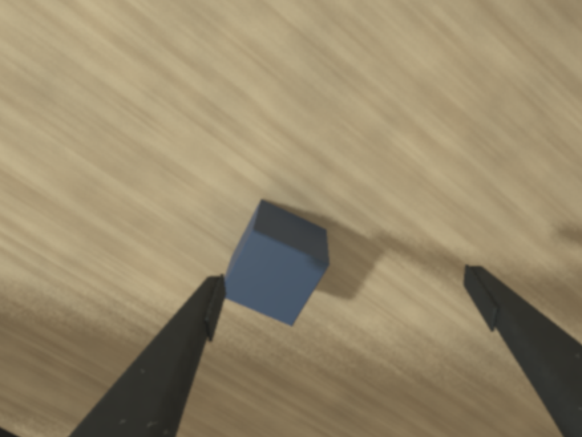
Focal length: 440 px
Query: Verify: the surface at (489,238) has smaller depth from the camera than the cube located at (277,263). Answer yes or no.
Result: No.
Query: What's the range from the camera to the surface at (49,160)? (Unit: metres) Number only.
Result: 0.234
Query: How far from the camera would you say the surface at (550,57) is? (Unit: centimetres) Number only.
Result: 20.3
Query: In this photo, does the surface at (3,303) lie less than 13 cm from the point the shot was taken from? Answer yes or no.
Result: No.
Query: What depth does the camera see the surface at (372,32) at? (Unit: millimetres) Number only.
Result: 202
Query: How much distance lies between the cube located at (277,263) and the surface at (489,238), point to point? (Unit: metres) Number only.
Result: 0.124
